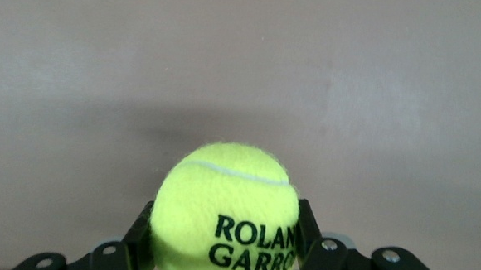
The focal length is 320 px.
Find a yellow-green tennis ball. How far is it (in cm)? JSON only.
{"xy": [224, 219], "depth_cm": 12.0}
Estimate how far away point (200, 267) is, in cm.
12.0
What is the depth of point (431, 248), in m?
0.310
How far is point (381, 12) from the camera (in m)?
0.322
